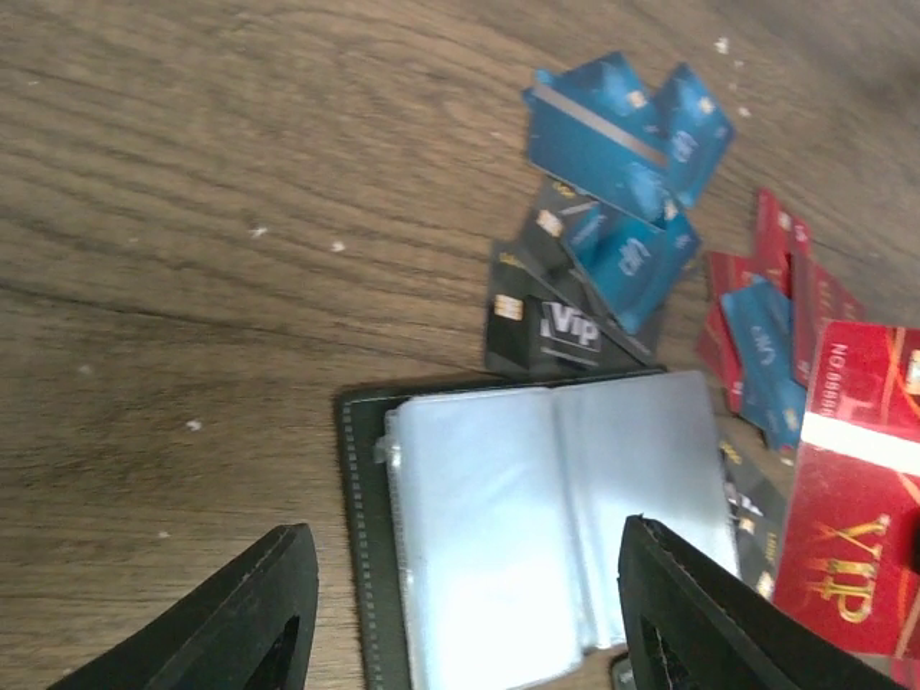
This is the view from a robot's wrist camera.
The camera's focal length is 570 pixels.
Which object is closer to the gripper's fingertips in 3D space, the black VIP card near x=538, y=334 or the red VIP credit card near x=848, y=582?
Answer: the red VIP credit card
In the wrist camera's frame, what's the left/right, up/down and forward/back translation from the black VIP card near x=538, y=334 to the blue VIP card near x=697, y=130? Answer in cm.
Answer: right by 10.2cm; up by 11.8cm; forward by 8.9cm
